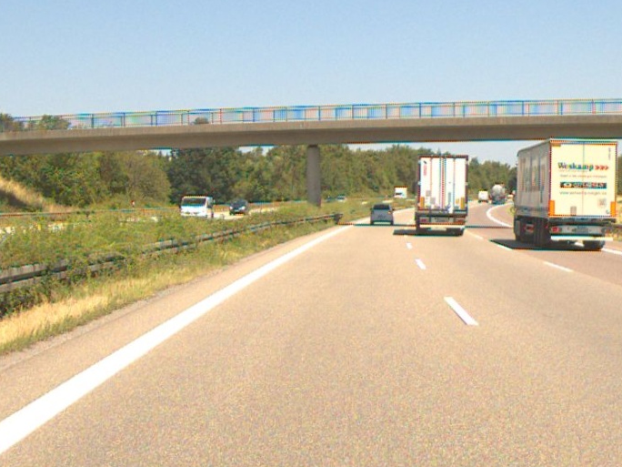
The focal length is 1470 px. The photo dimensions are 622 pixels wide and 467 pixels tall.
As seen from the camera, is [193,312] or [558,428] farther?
[193,312]

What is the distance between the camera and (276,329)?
1781cm

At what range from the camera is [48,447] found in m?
9.36

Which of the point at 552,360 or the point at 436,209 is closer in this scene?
the point at 552,360

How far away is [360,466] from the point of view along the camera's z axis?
8.60 metres

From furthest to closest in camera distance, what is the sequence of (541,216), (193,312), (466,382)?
1. (541,216)
2. (193,312)
3. (466,382)

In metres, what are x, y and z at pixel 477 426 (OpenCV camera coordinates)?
(1.16, 1.28, 10.17)

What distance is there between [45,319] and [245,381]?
6310mm

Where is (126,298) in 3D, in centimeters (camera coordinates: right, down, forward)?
(-294, 98, 2376)

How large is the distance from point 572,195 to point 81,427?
45.1 meters

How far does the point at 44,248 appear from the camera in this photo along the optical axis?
2230 centimetres

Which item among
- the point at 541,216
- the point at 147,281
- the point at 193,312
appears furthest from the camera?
the point at 541,216

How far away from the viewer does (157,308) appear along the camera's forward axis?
71.2 ft

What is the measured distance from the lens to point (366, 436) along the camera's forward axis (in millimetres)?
9729

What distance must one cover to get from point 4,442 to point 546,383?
5123mm

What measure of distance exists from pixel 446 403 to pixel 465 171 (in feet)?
207

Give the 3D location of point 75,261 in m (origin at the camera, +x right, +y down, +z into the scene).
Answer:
(-3.83, 0.43, 24.14)

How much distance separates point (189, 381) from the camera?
12.7 m

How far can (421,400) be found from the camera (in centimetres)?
1160

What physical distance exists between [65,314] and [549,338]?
661cm

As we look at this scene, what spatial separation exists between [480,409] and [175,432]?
2.48 m

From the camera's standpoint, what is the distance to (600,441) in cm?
957

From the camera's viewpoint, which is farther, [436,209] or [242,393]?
[436,209]
